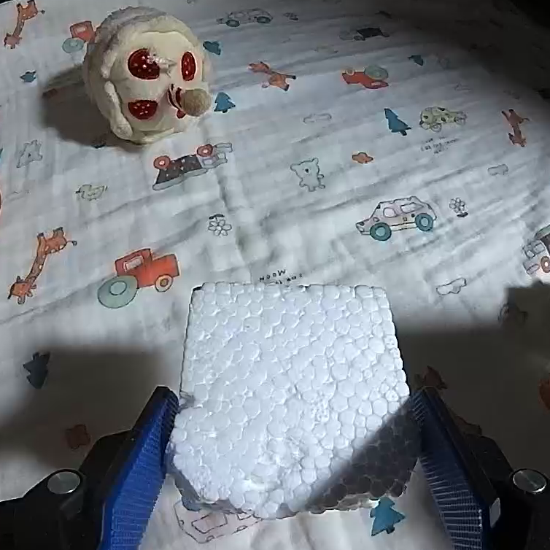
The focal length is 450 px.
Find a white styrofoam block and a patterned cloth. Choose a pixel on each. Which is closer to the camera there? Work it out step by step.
White styrofoam block: at (290, 394), depth ≈ 10.9 cm
Patterned cloth: at (294, 150), depth ≈ 29.3 cm
Compare the depths: 10.9 < 29.3
Answer: white styrofoam block
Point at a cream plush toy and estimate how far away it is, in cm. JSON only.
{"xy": [148, 84], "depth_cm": 23.8}
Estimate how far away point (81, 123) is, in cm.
29.5
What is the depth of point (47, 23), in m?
0.323
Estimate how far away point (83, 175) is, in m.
0.267
